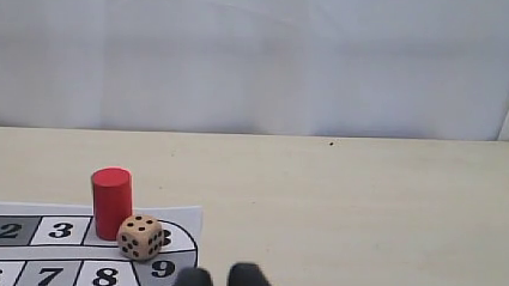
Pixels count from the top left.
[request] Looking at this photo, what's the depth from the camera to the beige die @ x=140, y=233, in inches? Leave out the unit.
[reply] 18.6
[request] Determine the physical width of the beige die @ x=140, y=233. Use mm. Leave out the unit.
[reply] 38
